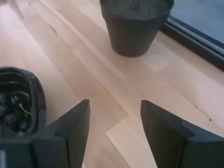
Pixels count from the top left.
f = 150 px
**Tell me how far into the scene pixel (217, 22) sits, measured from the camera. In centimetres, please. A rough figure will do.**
152 centimetres.

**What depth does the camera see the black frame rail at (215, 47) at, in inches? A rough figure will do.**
12 inches.

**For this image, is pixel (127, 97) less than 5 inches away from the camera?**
No.

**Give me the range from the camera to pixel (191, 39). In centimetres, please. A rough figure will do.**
32 centimetres.

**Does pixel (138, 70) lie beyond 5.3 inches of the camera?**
Yes.

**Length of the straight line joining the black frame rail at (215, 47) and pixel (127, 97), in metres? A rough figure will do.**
0.20 metres.

